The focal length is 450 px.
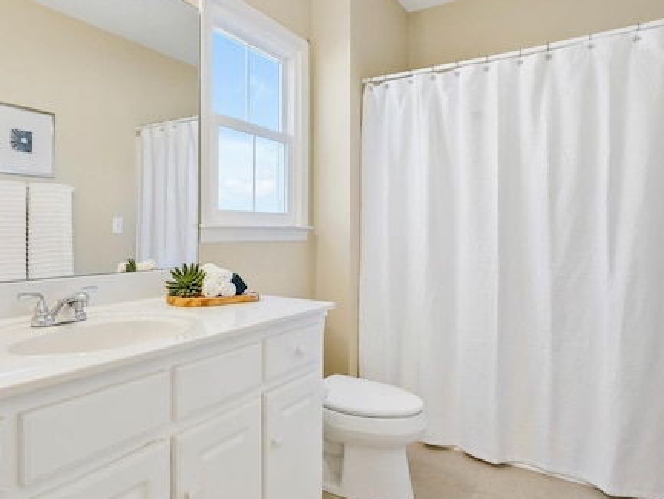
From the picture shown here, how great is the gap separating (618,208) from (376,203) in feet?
3.42

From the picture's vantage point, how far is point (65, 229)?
1272 millimetres

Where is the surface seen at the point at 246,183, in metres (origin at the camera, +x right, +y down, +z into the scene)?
(-0.40, -0.30, 2.00)

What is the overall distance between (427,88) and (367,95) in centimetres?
31

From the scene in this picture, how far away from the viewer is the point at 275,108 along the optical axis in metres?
2.23

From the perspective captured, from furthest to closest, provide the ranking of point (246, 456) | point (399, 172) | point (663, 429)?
point (399, 172)
point (663, 429)
point (246, 456)

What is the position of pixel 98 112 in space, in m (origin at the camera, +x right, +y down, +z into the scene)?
(-0.75, -0.44, 1.35)

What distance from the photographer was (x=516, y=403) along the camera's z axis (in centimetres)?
221

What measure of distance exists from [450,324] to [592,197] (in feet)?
2.75

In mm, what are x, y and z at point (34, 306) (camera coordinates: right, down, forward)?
(-835, 159, 1171)

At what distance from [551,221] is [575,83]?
60 centimetres

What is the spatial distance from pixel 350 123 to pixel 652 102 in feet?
4.07

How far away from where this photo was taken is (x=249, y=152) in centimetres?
202

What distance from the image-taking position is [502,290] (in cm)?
221

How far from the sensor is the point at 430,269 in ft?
7.64

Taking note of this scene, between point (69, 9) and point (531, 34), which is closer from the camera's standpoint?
point (69, 9)

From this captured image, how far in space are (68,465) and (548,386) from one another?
1977 mm

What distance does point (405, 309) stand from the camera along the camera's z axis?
240 centimetres

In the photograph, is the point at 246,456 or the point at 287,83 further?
the point at 287,83

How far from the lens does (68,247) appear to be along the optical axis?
1.28 meters

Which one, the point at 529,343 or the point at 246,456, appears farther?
the point at 529,343

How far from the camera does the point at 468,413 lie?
2272 mm

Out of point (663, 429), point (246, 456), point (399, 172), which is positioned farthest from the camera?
point (399, 172)
